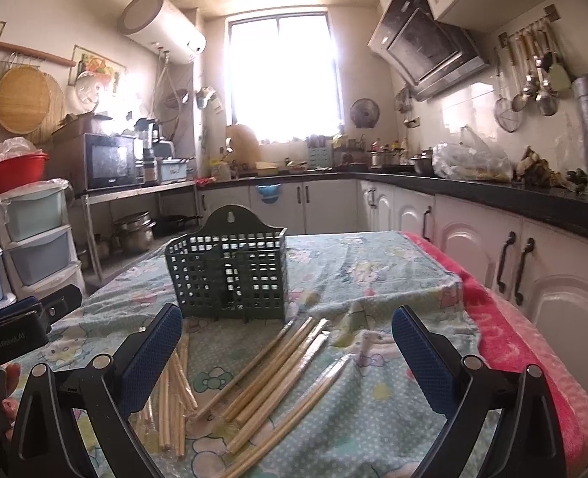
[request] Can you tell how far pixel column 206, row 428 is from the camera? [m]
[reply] approx. 0.176 m
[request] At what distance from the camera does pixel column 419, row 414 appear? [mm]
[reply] approx. 171 mm
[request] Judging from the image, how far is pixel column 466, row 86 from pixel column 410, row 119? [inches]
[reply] approx. 35.8 in
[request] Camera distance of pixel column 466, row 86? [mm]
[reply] approx. 1004 mm
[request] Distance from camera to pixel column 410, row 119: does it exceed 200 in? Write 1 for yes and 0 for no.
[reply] 0
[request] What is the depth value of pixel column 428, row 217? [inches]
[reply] approx. 29.6 in
